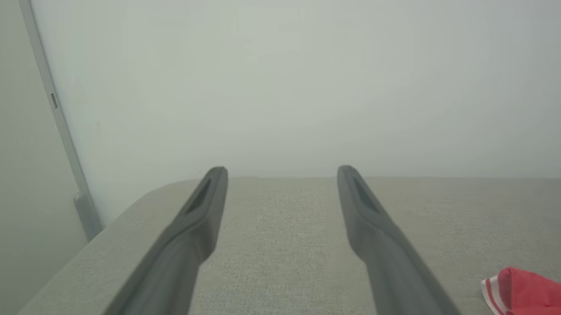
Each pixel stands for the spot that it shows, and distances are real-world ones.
[INFO] Euclidean distance the point at (458, 162) to the point at (129, 119): 83 cm.
[INFO] the point at (154, 274) or the point at (129, 119) in front: The point at (154, 274).
[INFO] depth to the point at (20, 114): 63 cm.
